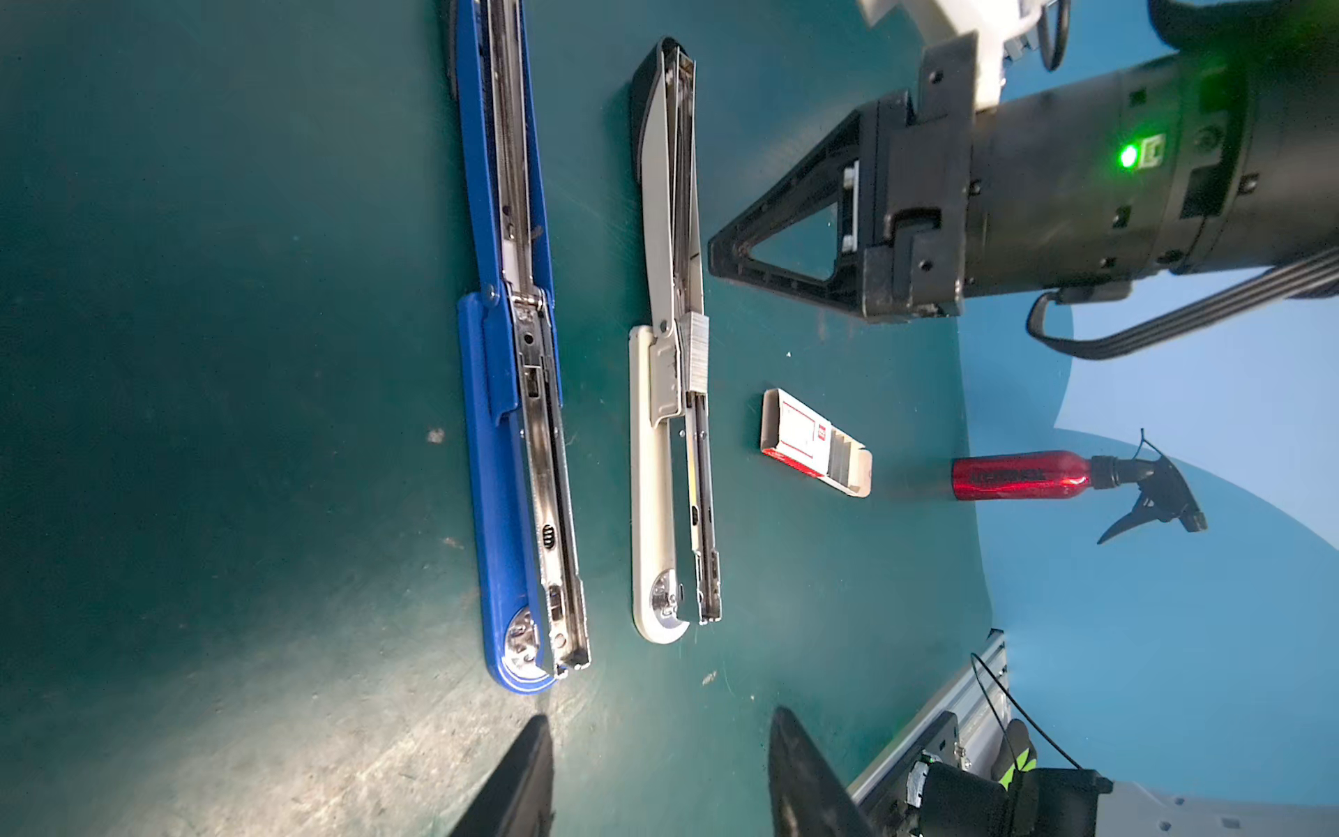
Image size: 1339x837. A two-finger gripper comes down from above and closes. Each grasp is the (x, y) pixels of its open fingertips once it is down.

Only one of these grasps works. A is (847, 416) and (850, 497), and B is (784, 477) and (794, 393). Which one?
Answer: B

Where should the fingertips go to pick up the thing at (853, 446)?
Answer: [[813, 492], [820, 409]]

